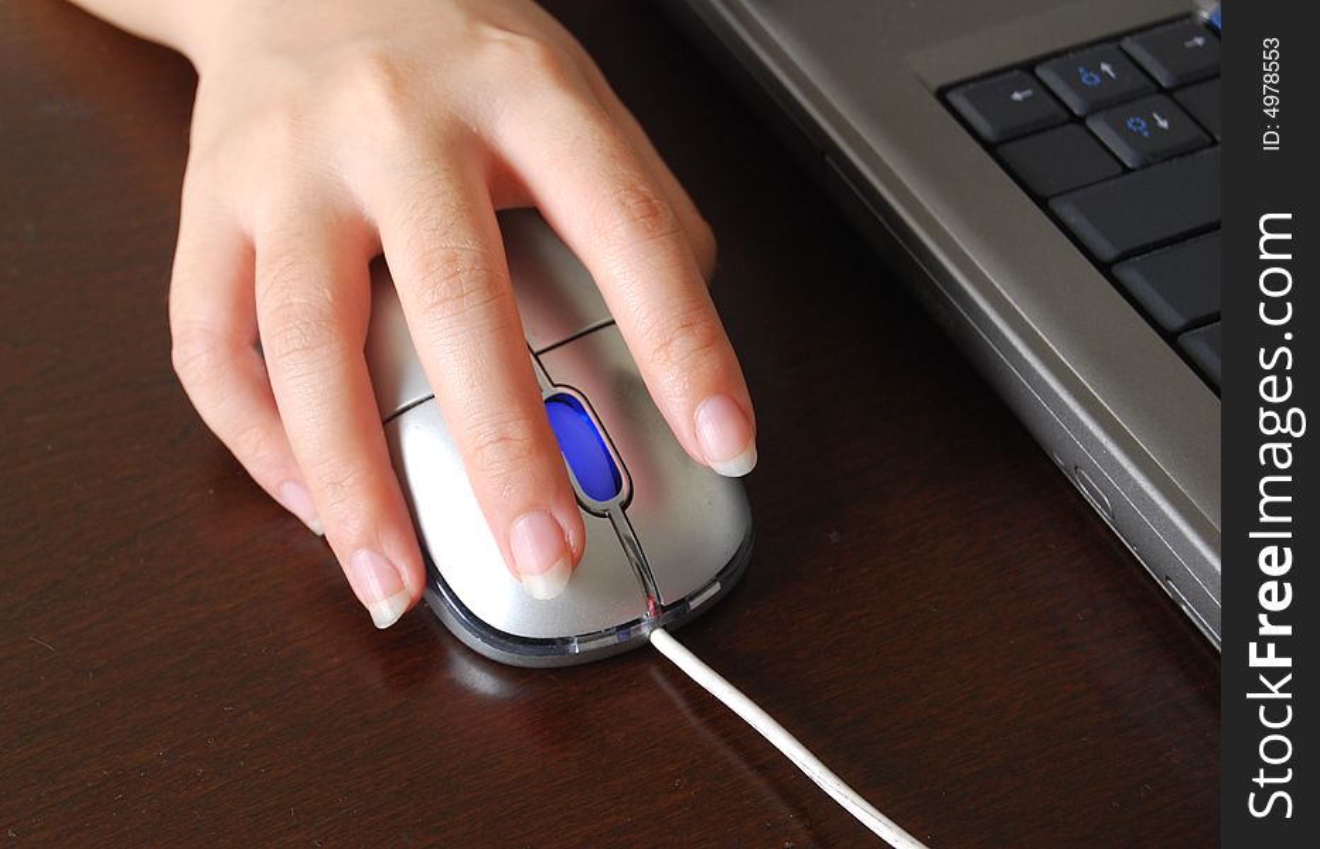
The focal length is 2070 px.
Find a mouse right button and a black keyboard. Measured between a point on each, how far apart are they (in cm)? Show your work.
Mouse right button: at (657, 470), depth ≈ 38.1 cm
Black keyboard: at (1124, 166), depth ≈ 40.8 cm
Difference across the image ≈ 11.0 cm
Depth difference = 40.8 - 38.1 = 2.7 cm
Distance = sqrt(difference across the image^2 + depth difference^2) = sqrt(11.0^2 + 2.7^2) = 11.3 cm
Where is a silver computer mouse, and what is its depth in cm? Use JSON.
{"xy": [609, 473], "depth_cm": 38.1}
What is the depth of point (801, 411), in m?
0.417
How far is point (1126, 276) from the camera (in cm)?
39.1
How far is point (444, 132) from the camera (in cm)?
41.2
